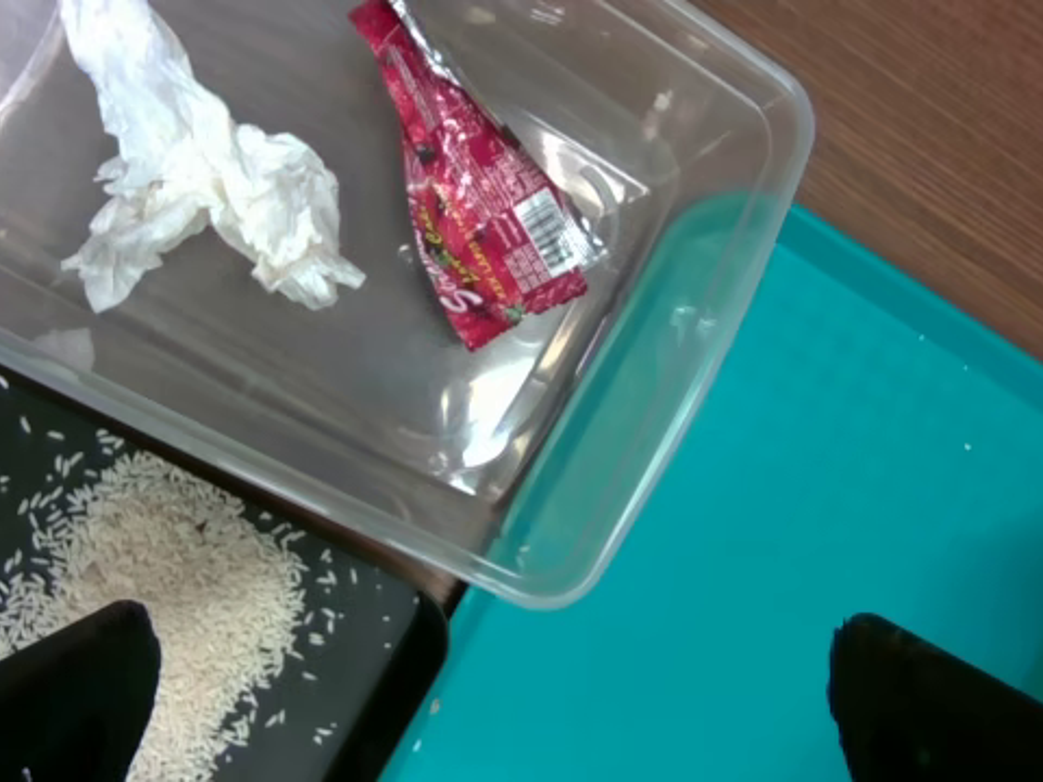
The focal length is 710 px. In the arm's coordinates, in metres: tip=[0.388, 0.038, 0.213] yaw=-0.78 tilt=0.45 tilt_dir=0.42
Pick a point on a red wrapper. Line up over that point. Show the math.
Red wrapper: at (503, 240)
Spot straight below the gripper: (409, 450)
Error right in the picture ≈ 0.035 m
Error up in the picture ≈ 0.088 m
Picture right, in the arm's axes = (cos(yaw), sin(yaw)) = (cos(-0.78), sin(-0.78)) = (0.711, -0.703)
Picture up, in the arm's axes = (-sin(yaw), cos(yaw)) = (0.703, 0.711)
Move = error right × picture right + error up × picture up = 0.035 × (0.711, -0.703) + 0.088 × (0.703, 0.711) = (0.087, 0.038) m
Goal = tip + move = (0.388, 0.038) + (0.087, 0.038) = (0.475, 0.076) m
Distance to move = √(0.087² + 0.038²) = 0.095 m
Already lined up (within 0.02 m)? 0.095 ≥ 0.02, so no
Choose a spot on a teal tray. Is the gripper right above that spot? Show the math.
Teal tray: at (909, 485)
Spot straight below the gripper: (409, 450)
Error right in the picture ≈ 0.249 m
Error up in the picture ≈ -0.020 m
Picture right, in the arm's axes = (cos(yaw), sin(yaw)) = (cos(-0.78), sin(-0.78)) = (0.711, -0.703)
Picture up, in the arm's axes = (-sin(yaw), cos(yaw)) = (0.703, 0.711)
Move = error right × picture right + error up × picture up = 0.249 × (0.711, -0.703) + (-0.020) × (0.703, 0.711) = (0.163, -0.189) m
Goal = tip + move = (0.388, 0.038) + (0.163, -0.189) = (0.551, -0.151) m
Distance to move = √(0.163² + (-0.189)²) = 0.250 m
Lined up (within 0.02 m)? 0.250 ≥ 0.02, so no
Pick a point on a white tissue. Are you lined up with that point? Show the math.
White tissue: at (203, 170)
Spot straight below the gripper: (409, 450)
Error right in the picture ≈ -0.074 m
Error up in the picture ≈ 0.104 m
Picture right, in the arm's axes = (cos(yaw), sin(yaw)) = (cos(-0.78), sin(-0.78)) = (0.711, -0.703)
Picture up, in the arm's axes = (-sin(yaw), cos(yaw)) = (0.703, 0.711)
Move = error right × picture right + error up × picture up = -0.074 × (0.711, -0.703) + 0.104 × (0.703, 0.711) = (0.020, 0.126) m
Goal = tip + move = (0.388, 0.038) + (0.020, 0.126) = (0.408, 0.164) m
Distance to move = √(0.020² + 0.126²) = 0.128 m
Lined up (within 0.02 m)? 0.128 ≥ 0.02, so no
